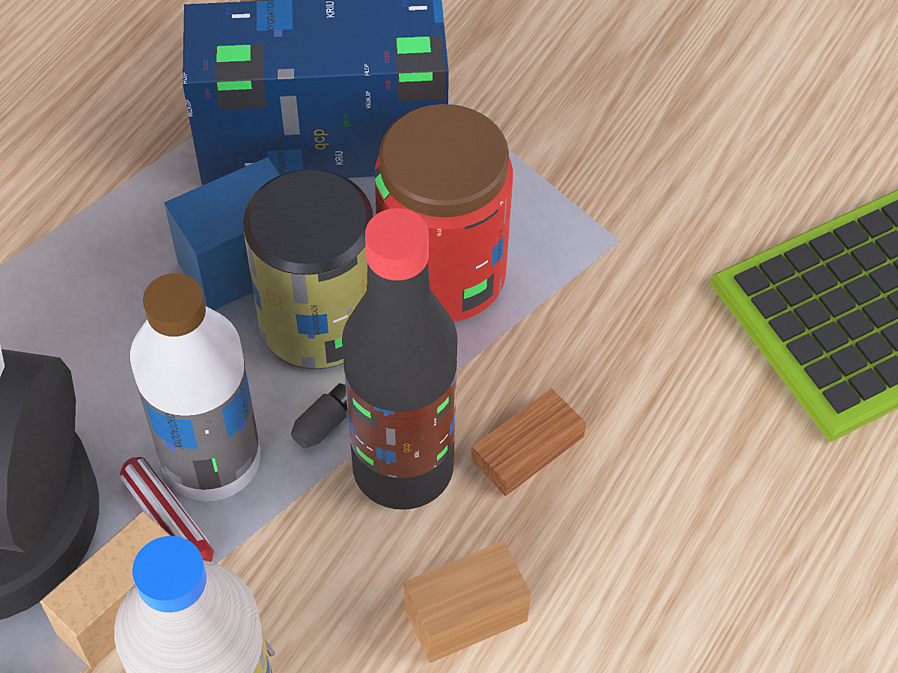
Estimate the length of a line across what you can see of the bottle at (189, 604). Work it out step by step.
True span: about 6.1 cm
Endpoints: (120, 604), (255, 604)
Span in pixels = 255 - 120 = 135 px
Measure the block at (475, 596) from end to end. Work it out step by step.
True span: about 6.5 cm
Endpoints: (411, 624), (521, 577)
Span in pixels = sqrt((521 - 411)^2 + (624 - 577)^2) = 120 px
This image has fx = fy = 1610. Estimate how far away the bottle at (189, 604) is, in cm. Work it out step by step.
Distance = focal length * true span / span in pixels = 1610 * 6.1 / 135 = 72.7 cm
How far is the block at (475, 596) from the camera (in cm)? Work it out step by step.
Distance = focal length * true span / span in pixels = 1610 * 6.5 / 120 = 87.2 cm
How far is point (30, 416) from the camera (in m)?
0.818
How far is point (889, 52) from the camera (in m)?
1.133
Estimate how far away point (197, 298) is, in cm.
81.1
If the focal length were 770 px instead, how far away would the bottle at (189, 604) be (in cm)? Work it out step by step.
Distance = focal length * true span / span in pixels = 770 * 6.1 / 135 = 34.8 cm
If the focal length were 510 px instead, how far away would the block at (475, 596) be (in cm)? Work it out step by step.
Distance = focal length * true span / span in pixels = 510 * 6.5 / 120 = 27.6 cm
